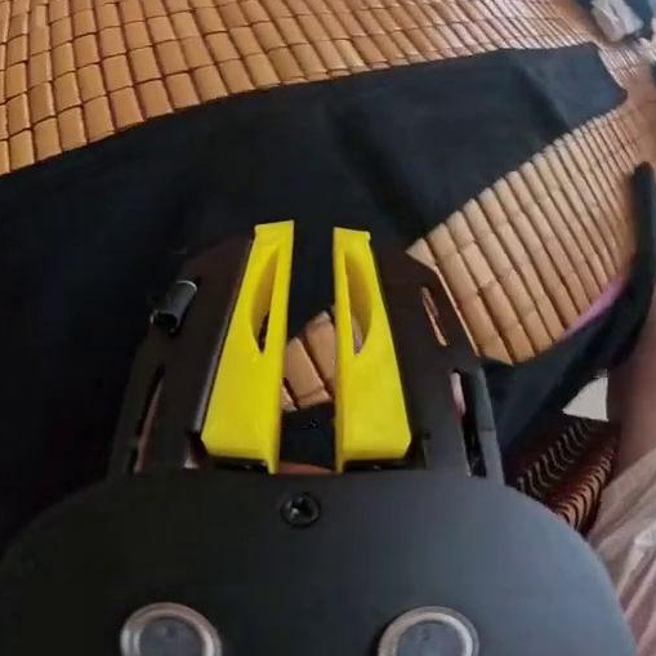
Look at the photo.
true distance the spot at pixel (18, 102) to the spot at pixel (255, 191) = 26.1 cm
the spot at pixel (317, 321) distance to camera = 28.3 cm
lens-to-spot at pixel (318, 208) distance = 27.6 cm
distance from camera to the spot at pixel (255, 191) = 26.0 cm
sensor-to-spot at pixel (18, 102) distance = 21.7 cm
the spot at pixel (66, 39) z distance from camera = 22.6 cm
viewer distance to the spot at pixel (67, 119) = 23.2 cm
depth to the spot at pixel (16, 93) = 21.6 cm
